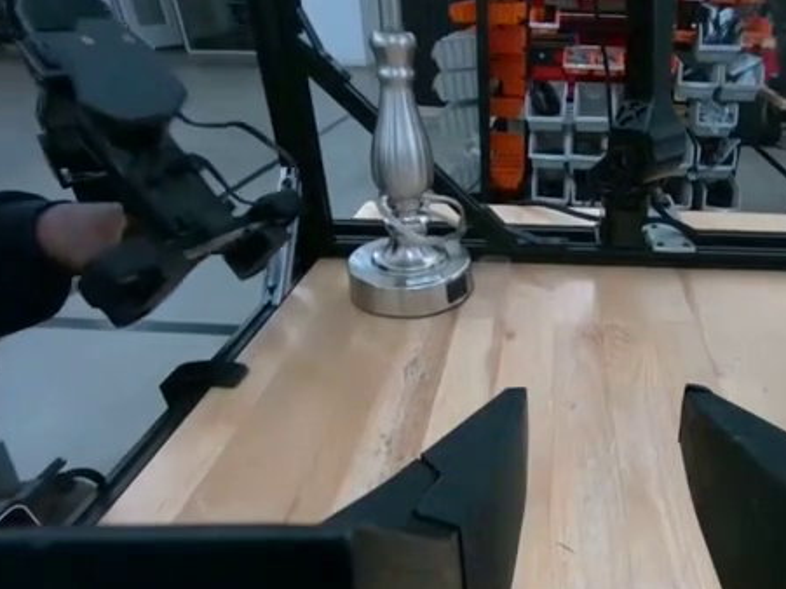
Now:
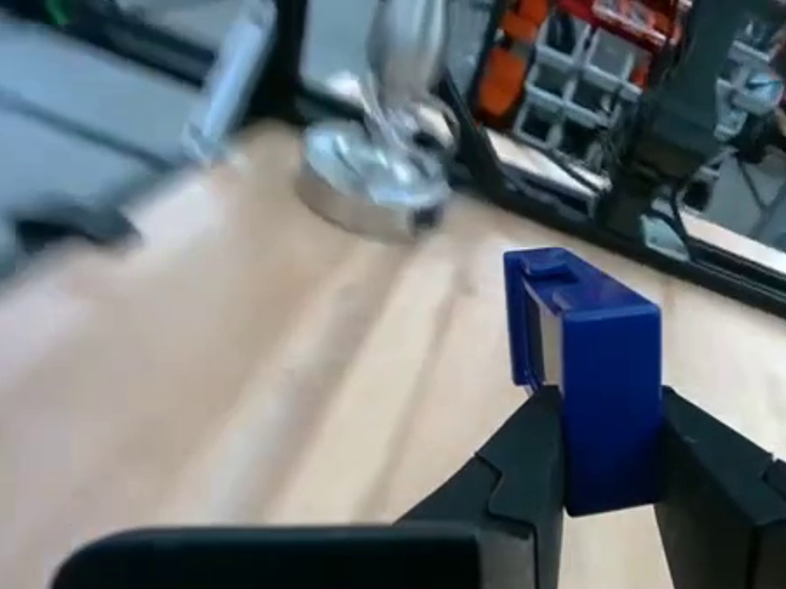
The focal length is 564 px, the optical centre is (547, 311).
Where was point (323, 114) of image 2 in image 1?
[359, 241]
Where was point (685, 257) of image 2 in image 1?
[692, 248]
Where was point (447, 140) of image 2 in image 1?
[456, 222]
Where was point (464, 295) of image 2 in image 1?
[506, 339]
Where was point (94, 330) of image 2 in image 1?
[236, 445]
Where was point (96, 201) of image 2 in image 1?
[213, 357]
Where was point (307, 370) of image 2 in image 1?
[395, 430]
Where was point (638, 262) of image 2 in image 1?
[653, 266]
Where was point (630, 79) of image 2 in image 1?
[617, 114]
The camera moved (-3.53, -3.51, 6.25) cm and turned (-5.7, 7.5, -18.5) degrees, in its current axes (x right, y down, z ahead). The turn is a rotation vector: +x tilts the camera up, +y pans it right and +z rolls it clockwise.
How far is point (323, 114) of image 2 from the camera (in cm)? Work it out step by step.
Match in image 1: (359, 241)
Lens distortion: small
With the camera's turn undone = (359, 241) rotated by (5.7, -7.5, 18.5) degrees = (313, 106)
Shift in x = 313 - 323 = -10 px
Pixels from centre = 313 - 547 = -234 px
Depth = (focal length * move right - pixels from centre * move ahead) / shift = (564 * (-3.53) - (-234) * 6.25) / (-10) = (-1990.92 - (-1462.5)) / (-10) = -528.42 / (-10) = 52.8 cm
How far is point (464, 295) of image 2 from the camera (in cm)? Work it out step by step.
Match in image 1: (506, 339)
Lens distortion: small
With the camera's turn undone = (506, 339) rotated by (5.7, -7.5, 18.5) degrees = (434, 257)
Shift in y = 257 - 295 = -38 px
Pixels from centre = 257 - 311 = -54 px
Depth = (focal length * move down - pixels from centre * move ahead) / shift = (564 * (-3.51) - (-54) * 6.25) / (-38) = (-1979.64 - (-337.5)) / (-38) = -1642.14 / (-38) = 43.2 cm
